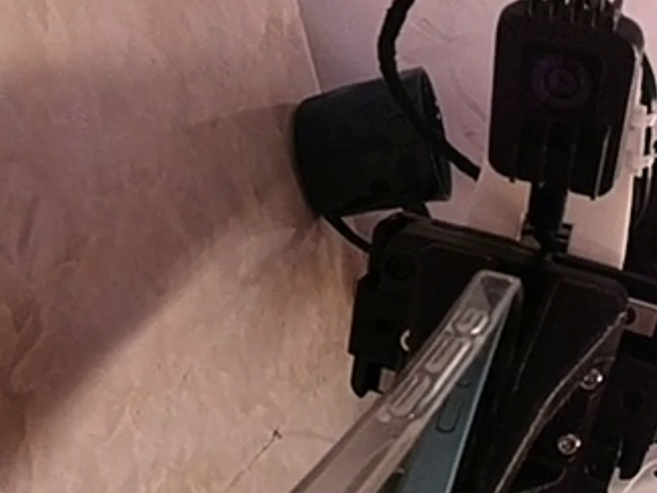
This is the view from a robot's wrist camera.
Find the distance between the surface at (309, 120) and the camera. 45.0 centimetres
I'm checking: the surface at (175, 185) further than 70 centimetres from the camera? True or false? false
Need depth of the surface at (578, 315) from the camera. 17.5 centimetres
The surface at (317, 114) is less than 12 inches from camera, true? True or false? false
